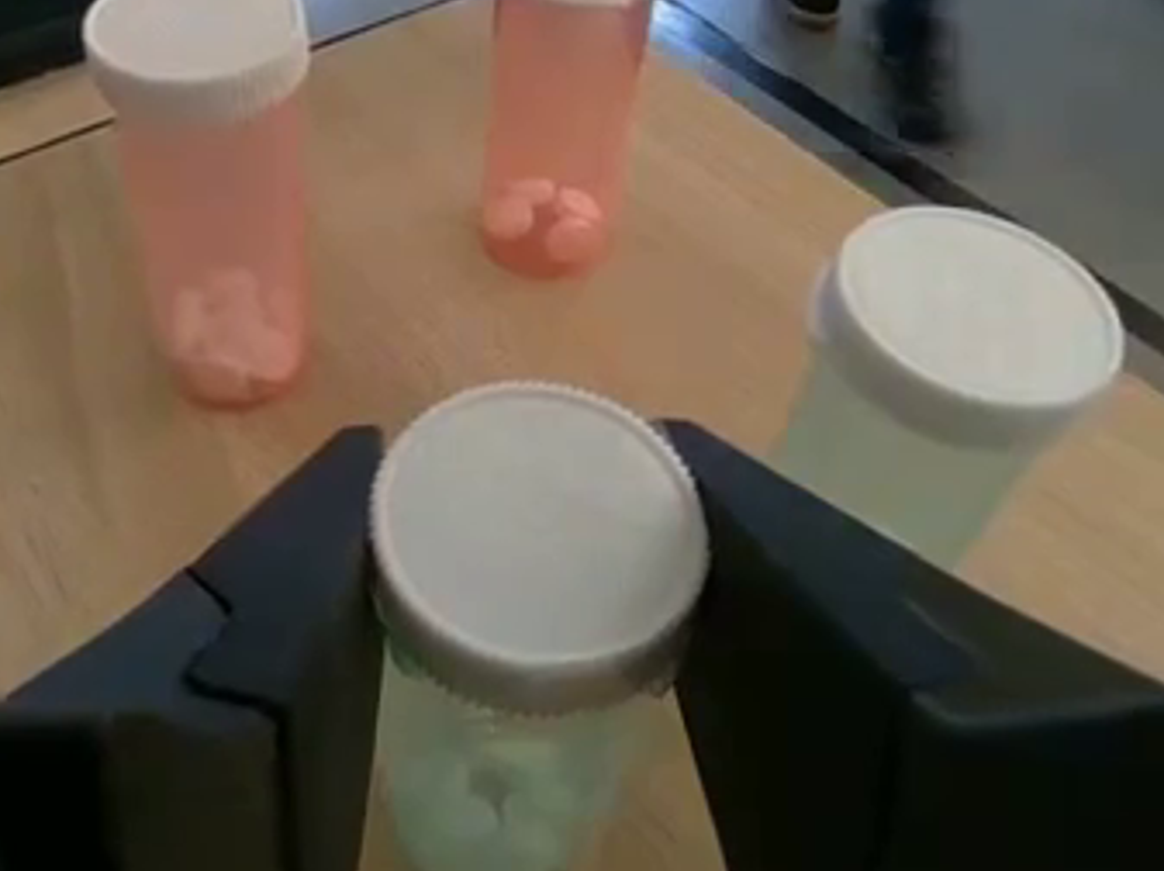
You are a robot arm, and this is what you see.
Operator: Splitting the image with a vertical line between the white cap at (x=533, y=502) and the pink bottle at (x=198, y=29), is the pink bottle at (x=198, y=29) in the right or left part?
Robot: left
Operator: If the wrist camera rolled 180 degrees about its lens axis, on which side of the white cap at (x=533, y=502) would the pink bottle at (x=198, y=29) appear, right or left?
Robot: right
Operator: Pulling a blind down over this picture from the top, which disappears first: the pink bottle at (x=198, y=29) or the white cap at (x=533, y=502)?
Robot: the pink bottle
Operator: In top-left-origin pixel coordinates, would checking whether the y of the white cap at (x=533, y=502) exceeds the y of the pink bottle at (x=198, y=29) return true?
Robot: yes
